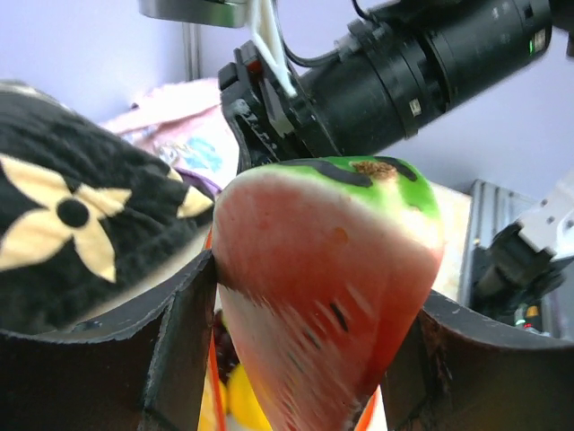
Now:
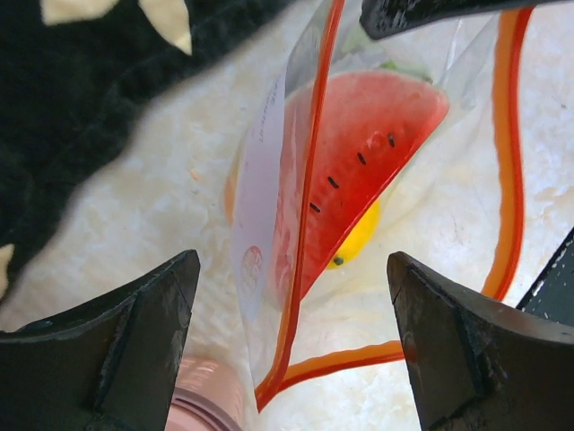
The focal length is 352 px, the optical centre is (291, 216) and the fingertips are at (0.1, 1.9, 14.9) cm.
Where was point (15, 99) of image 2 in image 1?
out of view
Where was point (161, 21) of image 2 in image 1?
[92, 260]
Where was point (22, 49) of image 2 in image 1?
out of view
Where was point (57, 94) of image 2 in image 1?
out of view
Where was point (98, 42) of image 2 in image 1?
[35, 279]
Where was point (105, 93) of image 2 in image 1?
[31, 322]
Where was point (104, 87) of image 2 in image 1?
[31, 316]
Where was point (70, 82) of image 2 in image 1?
[5, 314]
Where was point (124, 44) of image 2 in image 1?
[58, 279]
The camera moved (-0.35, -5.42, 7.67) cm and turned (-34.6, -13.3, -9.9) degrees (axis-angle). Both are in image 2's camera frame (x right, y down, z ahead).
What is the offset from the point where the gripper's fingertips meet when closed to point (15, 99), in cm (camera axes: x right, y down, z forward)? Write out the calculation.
In image 1: out of view, so can't triangulate
Depth ≈ 25.4 cm
Right of the camera ≈ -20.2 cm
Down from the camera ≈ -8.6 cm
Offset = (right, down, depth) - fingertips = (-20.2, -8.6, 25.4) - (0.1, 1.9, 14.9) = (-20.3, -10.5, 10.5) cm
Between the fingers? no
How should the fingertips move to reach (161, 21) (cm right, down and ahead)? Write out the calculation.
In image 1: (92, 260)
Lens distortion: small, but there's too little parallax to triangulate reliably
Depth ≈ 30.2 cm
Right of the camera ≈ -11.3 cm
Down from the camera ≈ -16.9 cm
Offset = (right, down, depth) - fingertips = (-11.3, -16.9, 30.2) - (0.1, 1.9, 14.9) = (-11.4, -18.8, 15.3) cm
Between the fingers? no
